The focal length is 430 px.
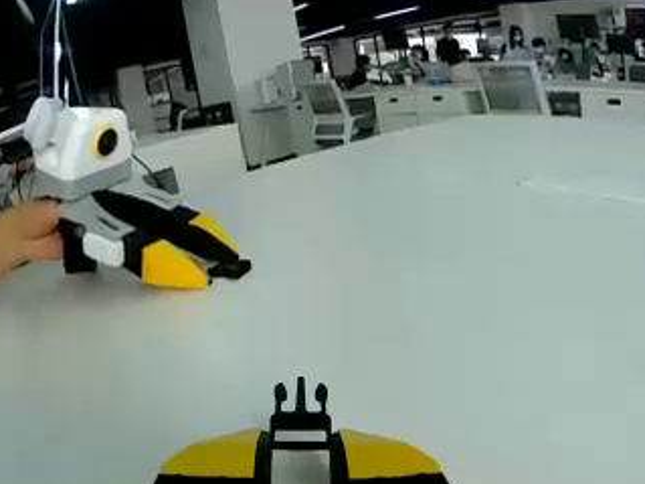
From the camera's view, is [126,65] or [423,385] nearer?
[423,385]

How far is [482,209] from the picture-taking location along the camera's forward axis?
0.428 metres

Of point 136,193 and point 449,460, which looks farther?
point 136,193

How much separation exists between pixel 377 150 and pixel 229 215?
1.168ft

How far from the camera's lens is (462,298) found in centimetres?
26.2

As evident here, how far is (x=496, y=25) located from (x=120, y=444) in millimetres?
5942

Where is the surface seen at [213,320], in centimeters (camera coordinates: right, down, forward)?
(-7.2, 5.2, 27.3)

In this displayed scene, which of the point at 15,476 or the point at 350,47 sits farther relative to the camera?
the point at 350,47

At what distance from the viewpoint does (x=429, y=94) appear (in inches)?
114.04

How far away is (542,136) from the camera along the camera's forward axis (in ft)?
2.268

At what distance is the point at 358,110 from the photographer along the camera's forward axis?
140.82 inches

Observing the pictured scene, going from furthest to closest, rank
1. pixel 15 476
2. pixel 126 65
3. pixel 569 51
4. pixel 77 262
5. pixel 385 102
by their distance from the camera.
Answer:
pixel 126 65 → pixel 569 51 → pixel 385 102 → pixel 77 262 → pixel 15 476

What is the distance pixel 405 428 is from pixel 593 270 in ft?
0.669

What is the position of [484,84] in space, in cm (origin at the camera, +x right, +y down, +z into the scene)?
(103.4, -100.2, 245.4)

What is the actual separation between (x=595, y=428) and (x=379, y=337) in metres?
0.128

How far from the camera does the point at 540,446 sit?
0.138m

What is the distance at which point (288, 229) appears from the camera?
1.436 ft

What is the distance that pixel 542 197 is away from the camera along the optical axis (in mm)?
435

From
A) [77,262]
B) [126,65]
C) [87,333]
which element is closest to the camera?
[87,333]

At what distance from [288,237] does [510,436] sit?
303mm

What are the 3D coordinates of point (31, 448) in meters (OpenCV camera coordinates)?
(-0.143, 0.102, 0.156)

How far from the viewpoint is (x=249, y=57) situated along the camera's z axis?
459.0 cm

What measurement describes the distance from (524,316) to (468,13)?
5852 mm
